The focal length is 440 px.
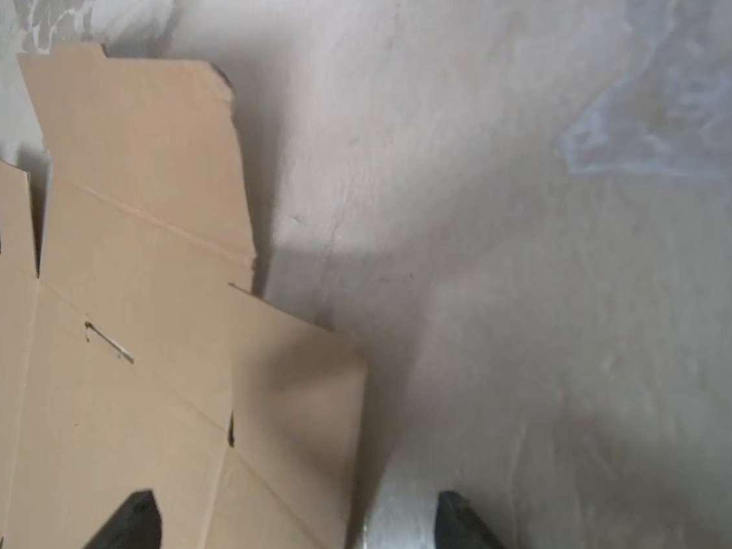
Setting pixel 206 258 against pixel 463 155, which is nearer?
pixel 463 155

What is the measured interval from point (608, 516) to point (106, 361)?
17.2 centimetres

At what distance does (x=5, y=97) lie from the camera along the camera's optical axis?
0.23 metres

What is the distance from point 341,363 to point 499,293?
0.04 metres

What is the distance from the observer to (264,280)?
13.2cm

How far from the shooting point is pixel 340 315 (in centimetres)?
12.0

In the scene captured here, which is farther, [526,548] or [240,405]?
[240,405]

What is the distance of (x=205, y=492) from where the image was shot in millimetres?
141

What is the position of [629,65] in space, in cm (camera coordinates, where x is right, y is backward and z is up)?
(4.8, -9.1, 3.6)

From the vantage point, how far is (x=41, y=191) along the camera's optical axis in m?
0.21

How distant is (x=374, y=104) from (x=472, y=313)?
0.180 ft

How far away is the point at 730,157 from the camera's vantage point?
0.09 meters

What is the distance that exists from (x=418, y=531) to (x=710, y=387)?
6.5 centimetres

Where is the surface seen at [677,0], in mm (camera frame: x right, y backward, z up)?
(54, -88, 45)

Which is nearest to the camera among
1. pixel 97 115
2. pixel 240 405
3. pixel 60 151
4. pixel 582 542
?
pixel 582 542

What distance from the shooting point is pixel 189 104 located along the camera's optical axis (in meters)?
0.12

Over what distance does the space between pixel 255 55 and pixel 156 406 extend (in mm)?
119

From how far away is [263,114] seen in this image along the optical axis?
0.437ft

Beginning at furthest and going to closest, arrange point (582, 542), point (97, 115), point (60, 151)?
point (60, 151) → point (97, 115) → point (582, 542)

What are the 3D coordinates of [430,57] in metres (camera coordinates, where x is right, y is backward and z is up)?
(0.014, -0.109, 0.048)

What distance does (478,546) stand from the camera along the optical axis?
0.08 m

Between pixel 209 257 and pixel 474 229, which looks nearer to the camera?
pixel 474 229
